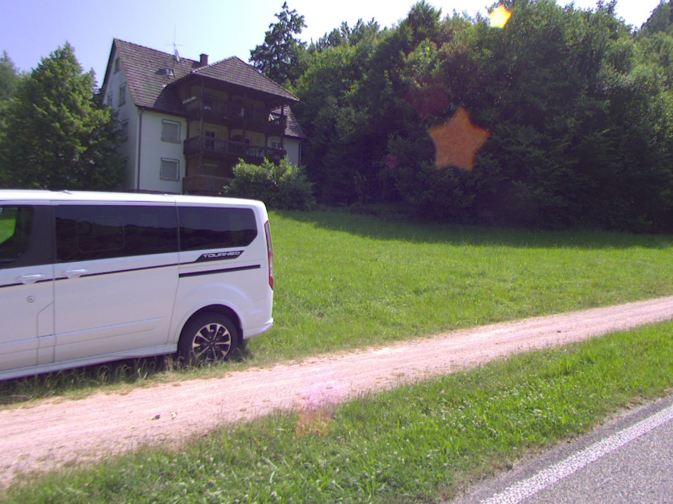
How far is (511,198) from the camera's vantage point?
3100cm

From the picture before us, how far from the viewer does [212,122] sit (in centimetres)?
4088

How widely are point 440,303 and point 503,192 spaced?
2429 centimetres

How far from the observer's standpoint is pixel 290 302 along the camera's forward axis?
9.28 metres

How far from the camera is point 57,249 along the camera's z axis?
5.30 metres

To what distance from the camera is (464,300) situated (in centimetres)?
916

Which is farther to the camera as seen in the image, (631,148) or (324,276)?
(631,148)

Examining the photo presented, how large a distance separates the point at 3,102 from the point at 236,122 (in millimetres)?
15772

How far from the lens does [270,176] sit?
35078 mm

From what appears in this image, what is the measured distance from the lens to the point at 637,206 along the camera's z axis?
38.8 metres

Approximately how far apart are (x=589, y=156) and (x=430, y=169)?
981 cm

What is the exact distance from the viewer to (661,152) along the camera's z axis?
30557mm

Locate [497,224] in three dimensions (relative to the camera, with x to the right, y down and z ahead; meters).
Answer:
(9.72, -1.58, 31.16)

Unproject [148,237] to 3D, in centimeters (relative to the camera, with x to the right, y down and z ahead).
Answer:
(-211, -16, 590)

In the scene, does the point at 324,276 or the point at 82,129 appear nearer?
the point at 324,276

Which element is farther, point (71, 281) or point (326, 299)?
point (326, 299)

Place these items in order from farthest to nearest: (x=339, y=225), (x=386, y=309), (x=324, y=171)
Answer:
(x=324, y=171) > (x=339, y=225) > (x=386, y=309)

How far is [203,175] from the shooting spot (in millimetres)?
37906

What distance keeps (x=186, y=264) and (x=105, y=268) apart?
0.86m

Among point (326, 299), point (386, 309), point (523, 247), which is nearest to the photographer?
point (386, 309)

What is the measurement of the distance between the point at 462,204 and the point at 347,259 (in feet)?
48.3

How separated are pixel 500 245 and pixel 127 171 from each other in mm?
27628

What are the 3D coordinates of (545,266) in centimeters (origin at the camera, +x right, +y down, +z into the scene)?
(639, 42, 1572)
